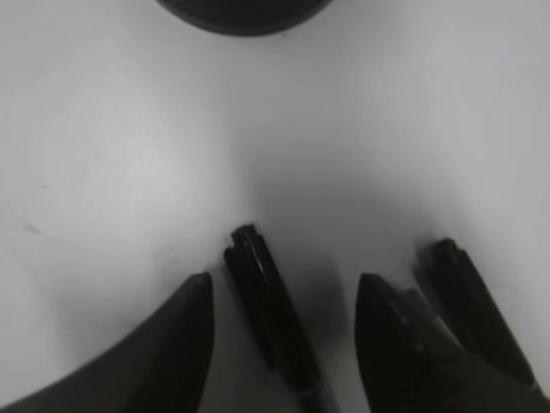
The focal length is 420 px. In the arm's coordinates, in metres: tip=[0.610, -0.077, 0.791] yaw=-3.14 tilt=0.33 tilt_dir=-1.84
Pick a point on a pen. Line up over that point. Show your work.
Pen: at (272, 327)
Going straight down, the gripper lands at: (280, 303)
Offset right in the image ≈ -0.002 m
Offset up in the image ≈ -0.007 m
Image right, in the arm's axes = (cos(yaw), sin(yaw)) = (cos(-3.14), sin(-3.14)) = (-1.000, -0.002)
Image up, in the arm's axes = (-sin(yaw), cos(yaw)) = (0.002, -1.000)
Move = offset right · image right + offset up · image up = -0.002 · (-1.000, -0.002) + (-0.007) · (0.002, -1.000) = (0.002, 0.007) m
Goal = tip + move = (0.610, -0.077) + (0.002, 0.007) = (0.612, -0.070) m
Distance to move = √(0.002² + 0.007²) = 0.007 m
Already lined up (within 0.02 m)? 0.007 < 0.02, so yes
